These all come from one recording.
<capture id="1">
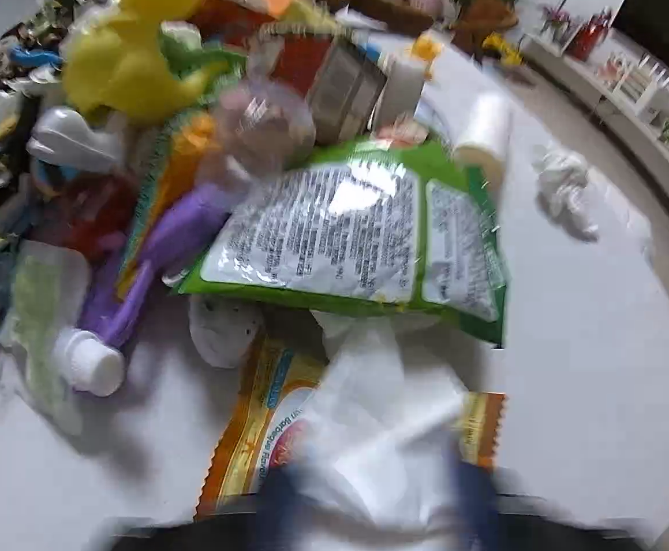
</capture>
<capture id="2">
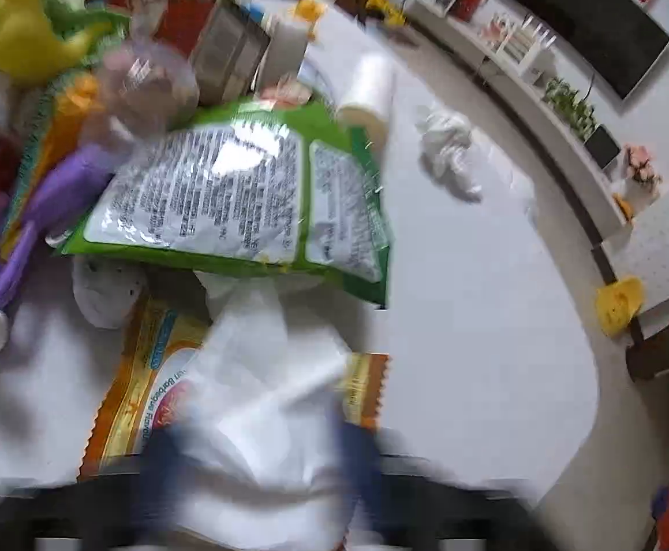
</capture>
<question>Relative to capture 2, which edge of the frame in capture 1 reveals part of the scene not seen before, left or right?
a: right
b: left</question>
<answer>b</answer>
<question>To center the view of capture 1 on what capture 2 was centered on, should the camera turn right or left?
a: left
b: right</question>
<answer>b</answer>
